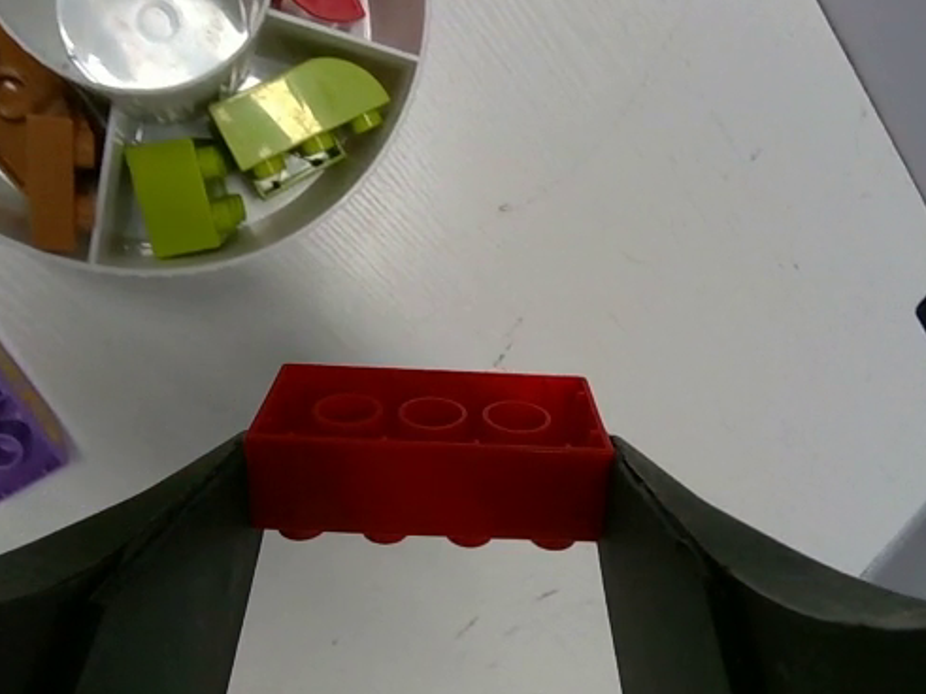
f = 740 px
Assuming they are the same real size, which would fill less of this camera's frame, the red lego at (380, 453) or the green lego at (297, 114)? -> the green lego
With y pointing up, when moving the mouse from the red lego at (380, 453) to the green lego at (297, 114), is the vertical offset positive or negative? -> positive
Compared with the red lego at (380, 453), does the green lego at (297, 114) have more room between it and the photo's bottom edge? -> yes
